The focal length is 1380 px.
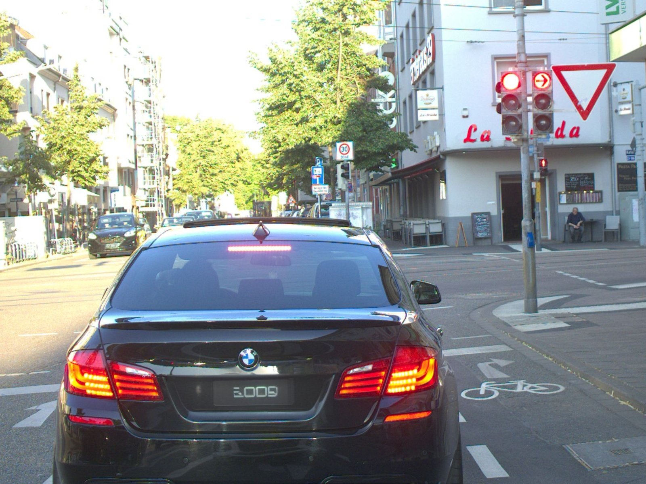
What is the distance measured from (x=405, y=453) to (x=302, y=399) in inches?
18.5

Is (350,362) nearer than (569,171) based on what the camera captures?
Yes

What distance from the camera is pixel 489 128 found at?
46.2 m

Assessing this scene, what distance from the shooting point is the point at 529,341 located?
48.4 feet

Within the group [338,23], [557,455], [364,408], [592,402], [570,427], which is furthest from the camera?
[338,23]

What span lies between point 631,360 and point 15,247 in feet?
121

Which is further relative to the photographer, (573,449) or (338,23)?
(338,23)

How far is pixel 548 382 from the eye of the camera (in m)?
11.5

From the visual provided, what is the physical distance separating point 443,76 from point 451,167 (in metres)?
3.92

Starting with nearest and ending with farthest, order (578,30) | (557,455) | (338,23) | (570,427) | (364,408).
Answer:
(364,408)
(557,455)
(570,427)
(578,30)
(338,23)

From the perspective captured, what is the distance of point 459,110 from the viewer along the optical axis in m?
46.6

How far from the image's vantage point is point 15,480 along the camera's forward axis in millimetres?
7974

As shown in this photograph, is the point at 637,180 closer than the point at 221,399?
No

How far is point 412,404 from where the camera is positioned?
5.65 metres

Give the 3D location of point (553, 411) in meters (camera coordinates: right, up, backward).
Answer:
(1.69, -1.23, -10.14)

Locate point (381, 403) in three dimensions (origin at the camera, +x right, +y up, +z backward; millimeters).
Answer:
(239, -658, -5652)

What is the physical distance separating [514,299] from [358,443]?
1571cm

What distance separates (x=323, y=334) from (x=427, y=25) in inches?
2091

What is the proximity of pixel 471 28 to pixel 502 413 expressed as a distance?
124 ft

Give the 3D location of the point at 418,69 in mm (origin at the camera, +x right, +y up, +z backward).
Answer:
(4313, 7777, -62453)

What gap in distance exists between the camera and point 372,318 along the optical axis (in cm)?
573

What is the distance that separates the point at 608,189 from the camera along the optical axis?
4674 cm

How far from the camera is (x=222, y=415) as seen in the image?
18.3 feet
